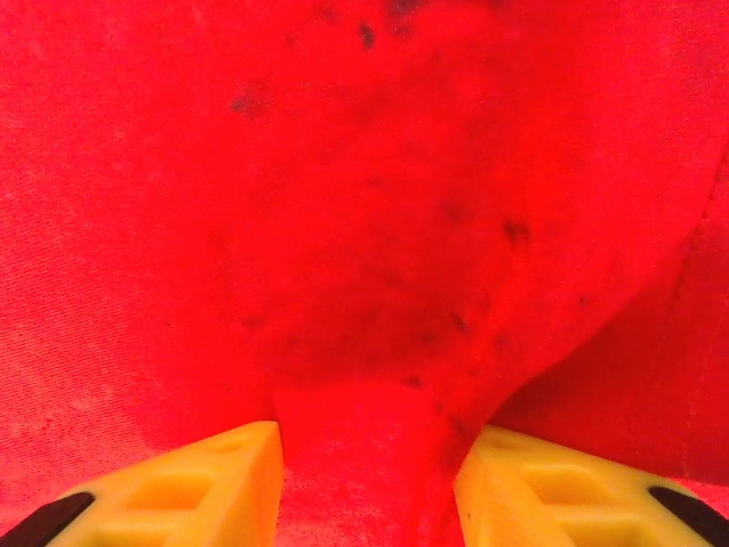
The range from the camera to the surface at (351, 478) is nine centimetres.
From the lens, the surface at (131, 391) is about eight centimetres away.
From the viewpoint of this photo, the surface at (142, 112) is seven centimetres away.
